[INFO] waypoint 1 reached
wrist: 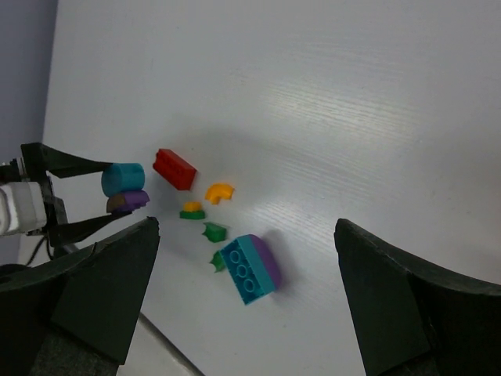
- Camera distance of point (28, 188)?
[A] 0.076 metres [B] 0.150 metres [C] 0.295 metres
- C
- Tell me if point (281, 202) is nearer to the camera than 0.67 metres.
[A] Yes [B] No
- A
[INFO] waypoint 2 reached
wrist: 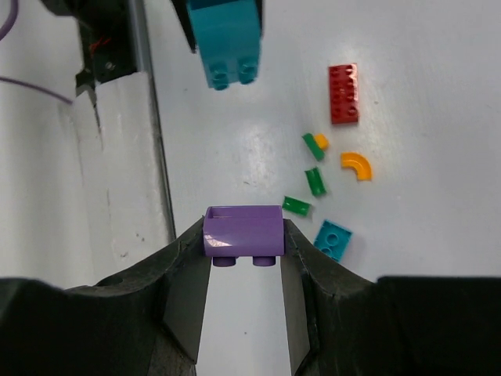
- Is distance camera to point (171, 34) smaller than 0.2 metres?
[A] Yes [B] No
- B
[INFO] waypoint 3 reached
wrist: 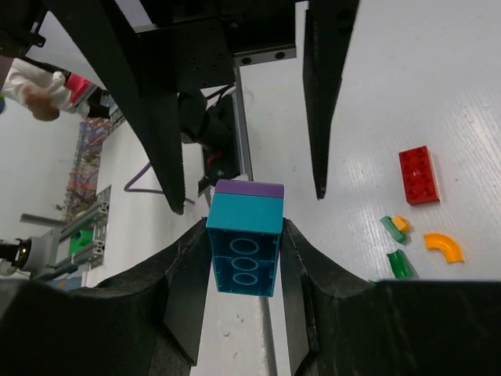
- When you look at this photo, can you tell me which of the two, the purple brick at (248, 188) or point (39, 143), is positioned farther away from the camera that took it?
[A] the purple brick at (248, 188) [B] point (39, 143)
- B
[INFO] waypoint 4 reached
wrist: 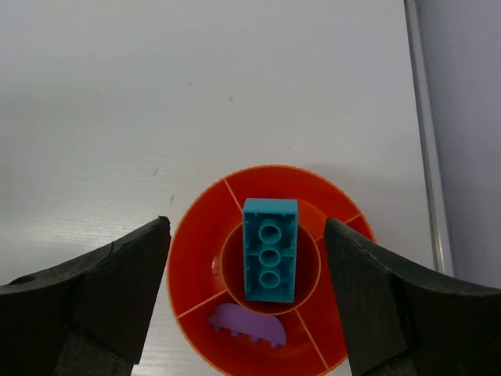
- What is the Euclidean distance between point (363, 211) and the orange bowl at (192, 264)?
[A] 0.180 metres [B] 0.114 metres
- A
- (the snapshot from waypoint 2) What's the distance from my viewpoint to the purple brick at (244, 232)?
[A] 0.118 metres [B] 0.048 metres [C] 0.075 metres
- A
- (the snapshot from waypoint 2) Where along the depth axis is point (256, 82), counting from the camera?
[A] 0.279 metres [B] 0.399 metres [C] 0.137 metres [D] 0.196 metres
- B
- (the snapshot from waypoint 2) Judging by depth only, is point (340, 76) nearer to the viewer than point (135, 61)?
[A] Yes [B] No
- A
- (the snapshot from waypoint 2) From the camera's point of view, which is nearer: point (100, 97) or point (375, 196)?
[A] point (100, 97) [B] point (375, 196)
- B
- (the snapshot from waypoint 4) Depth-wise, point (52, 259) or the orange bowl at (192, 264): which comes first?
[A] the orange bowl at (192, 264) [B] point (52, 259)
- A
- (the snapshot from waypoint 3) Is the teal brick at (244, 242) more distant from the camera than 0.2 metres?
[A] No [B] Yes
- A
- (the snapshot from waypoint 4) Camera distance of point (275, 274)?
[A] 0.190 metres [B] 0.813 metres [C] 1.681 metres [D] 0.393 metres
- A
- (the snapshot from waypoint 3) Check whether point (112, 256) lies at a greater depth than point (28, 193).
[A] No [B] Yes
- A
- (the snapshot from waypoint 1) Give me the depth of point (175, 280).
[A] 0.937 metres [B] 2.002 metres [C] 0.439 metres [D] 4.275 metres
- C
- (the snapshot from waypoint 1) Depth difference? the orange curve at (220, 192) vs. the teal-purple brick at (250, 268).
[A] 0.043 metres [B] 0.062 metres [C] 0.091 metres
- B
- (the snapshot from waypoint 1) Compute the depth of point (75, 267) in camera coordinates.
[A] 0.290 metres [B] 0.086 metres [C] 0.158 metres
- B
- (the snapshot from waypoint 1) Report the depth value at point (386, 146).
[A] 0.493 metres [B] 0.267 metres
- B
